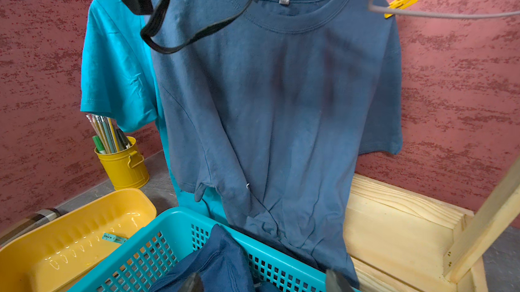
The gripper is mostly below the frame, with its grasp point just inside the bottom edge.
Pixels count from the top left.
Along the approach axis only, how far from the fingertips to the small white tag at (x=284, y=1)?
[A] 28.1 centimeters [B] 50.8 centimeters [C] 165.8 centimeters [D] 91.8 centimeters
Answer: A
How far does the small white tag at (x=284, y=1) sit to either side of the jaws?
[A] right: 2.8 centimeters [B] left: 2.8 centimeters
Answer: A
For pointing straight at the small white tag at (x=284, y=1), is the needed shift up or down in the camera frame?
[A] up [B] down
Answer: A
